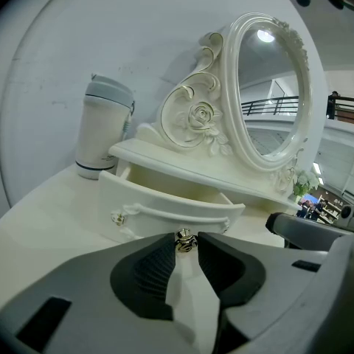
**which one is more distant the spot at <274, 229> or the spot at <171, 82>
Reply in plain English.**
Of the spot at <274, 229> and the spot at <171, 82>, the one farther from the camera is the spot at <171, 82>.

**Tell me the distance between the camera and the drawer knob @ <185, 242>. (Unit: inches) Reply in plain English.**
The camera depth at the drawer knob @ <185, 242> is 3.9 inches.

**Determine the distance from the drawer knob @ <185, 242> to the spot at <171, 82>. (Unit: inches) Reply in plain English.**
The direct distance between the drawer knob @ <185, 242> and the spot at <171, 82> works out to 13.3 inches.

**The spot at <150, 217>: less than 2.4 inches from camera? Return a boolean.**
false

**what is distance between the spot at <102, 238> and the spot at <97, 171>
(Unit: inches) Reply in plain English.**
Going straight from the spot at <102, 238> to the spot at <97, 171> covers 4.9 inches.

